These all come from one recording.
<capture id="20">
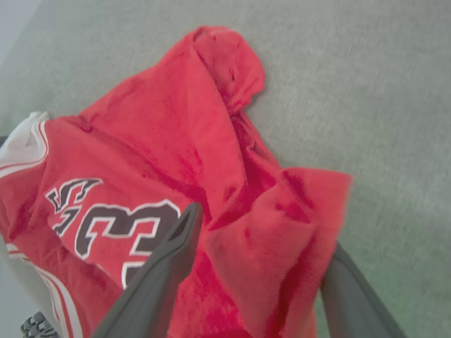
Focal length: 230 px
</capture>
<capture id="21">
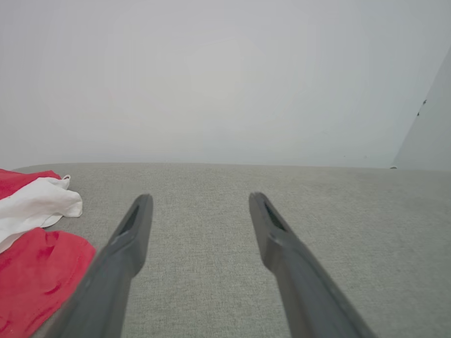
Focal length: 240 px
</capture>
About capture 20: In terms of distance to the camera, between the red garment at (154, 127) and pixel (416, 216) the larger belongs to the red garment at (154, 127).
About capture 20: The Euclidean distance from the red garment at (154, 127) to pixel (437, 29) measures 233 millimetres.
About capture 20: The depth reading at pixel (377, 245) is 134 millimetres.
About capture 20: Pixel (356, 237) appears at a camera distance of 140 millimetres.
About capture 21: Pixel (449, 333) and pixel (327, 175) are 259 millimetres apart.
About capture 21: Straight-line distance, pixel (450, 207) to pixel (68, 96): 718 millimetres.
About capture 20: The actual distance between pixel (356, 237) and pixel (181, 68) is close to 178 millimetres.
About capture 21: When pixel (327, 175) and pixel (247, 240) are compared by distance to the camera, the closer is pixel (247, 240).
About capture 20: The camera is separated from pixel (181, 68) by 189 millimetres.
